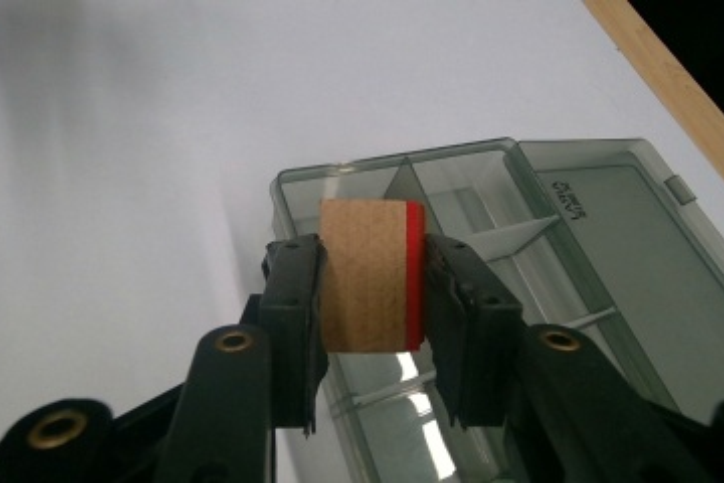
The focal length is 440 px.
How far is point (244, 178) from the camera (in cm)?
23.2
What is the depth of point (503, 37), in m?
0.341
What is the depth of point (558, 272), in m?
0.240
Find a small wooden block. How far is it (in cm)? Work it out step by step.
Pixel: (373, 228)
Edges: (372, 200), (372, 351)
Size in the image = 351 - 200 = 151 px
Actual size ≈ 3.1 cm
Distance from the camera = focal length * actual size / size in the image = 440 * 3.1 / 151 = 9.0 cm
